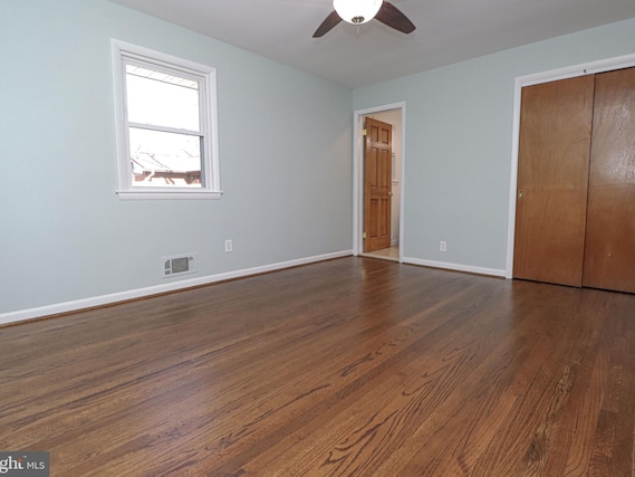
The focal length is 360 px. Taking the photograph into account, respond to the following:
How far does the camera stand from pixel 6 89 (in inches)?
95.8

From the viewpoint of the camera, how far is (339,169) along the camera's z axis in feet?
16.5

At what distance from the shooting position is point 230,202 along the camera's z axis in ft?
12.4

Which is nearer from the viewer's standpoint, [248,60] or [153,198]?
[153,198]

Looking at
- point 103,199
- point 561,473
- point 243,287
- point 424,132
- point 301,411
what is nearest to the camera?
point 561,473

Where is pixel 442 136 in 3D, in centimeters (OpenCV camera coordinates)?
(150, -122, 422)

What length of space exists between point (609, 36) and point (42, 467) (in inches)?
186

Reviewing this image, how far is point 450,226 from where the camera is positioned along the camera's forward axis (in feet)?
14.0

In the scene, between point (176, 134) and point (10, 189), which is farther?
point (176, 134)

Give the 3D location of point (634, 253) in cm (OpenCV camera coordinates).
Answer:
(285, 13, 311)

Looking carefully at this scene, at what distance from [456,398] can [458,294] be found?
177cm

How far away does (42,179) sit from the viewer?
2.62 meters

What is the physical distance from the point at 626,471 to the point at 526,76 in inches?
142

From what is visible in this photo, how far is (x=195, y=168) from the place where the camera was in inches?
141

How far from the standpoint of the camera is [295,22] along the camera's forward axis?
313 centimetres

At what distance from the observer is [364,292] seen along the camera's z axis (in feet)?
10.8

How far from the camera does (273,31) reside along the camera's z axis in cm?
332

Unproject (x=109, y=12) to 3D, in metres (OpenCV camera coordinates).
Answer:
(-1.61, -1.76, 2.84)

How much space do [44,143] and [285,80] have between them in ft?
8.31

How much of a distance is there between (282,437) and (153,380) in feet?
2.60

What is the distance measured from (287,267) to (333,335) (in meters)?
2.21

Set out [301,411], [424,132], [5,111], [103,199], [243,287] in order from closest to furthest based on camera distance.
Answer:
[301,411] < [5,111] < [103,199] < [243,287] < [424,132]

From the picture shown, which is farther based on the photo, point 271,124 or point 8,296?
point 271,124
